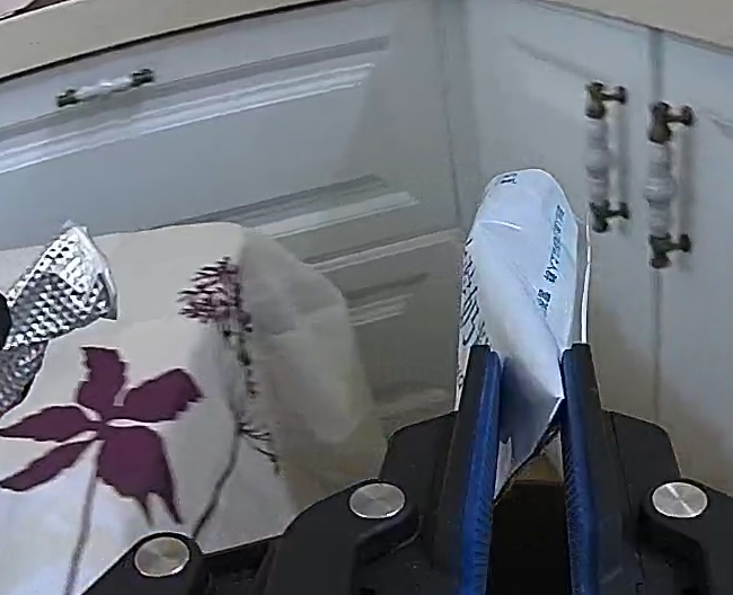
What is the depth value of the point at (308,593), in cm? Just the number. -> 7.0
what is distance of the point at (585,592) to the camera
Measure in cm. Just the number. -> 7.2
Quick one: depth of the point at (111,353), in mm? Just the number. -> 384
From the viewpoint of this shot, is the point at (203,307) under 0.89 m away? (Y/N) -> Y.
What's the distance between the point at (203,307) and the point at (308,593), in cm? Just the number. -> 35.4
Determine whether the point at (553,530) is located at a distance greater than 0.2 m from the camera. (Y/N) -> Y.
